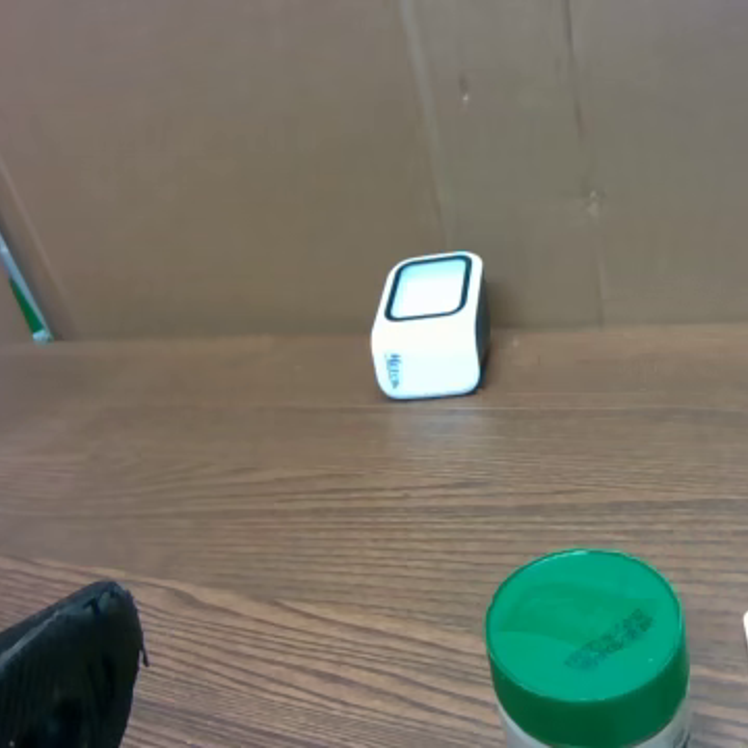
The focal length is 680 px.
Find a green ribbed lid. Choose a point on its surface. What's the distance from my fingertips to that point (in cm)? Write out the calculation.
Where the fingertips would meet: at (466, 618), depth: about 9.5 cm
Green ribbed lid: at (586, 630), depth: about 21.7 cm
Forward = object depth - fingertip depth = 21.7 - 9.5 = 12.2 cm
Right of the fingertips: about 3.9 cm
Down from the fingertips: about 4.9 cm
Distance = sqrt(forward^2 + right^2 + down^2) = sqrt(12.2^2 + 3.9^2 + 4.9^2) = 13.7 cm
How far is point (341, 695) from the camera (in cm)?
31.4
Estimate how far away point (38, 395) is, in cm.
75.9
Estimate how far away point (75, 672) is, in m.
0.08
